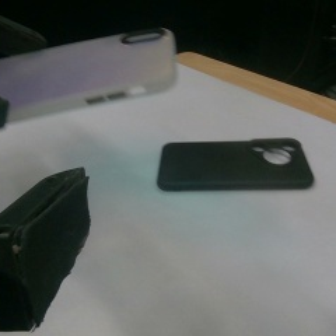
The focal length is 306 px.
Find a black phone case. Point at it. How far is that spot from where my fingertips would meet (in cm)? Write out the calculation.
Where the fingertips would meet: pixel (209, 185), depth ≈ 11.2 cm
Black phone case: pixel (236, 164), depth ≈ 33.2 cm
Forward = object depth - fingertip depth = 33.2 - 11.2 = 22.0 cm
Right of the fingertips ≈ 4.6 cm
Down from the fingertips ≈ -1.0 cm
Straight-line distance = √(forward² + right² + down²) = √(22.0² + 4.6² + (-1.0)²) = 22.5 cm
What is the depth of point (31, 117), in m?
0.18
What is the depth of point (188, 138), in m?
0.39
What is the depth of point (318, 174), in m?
0.33
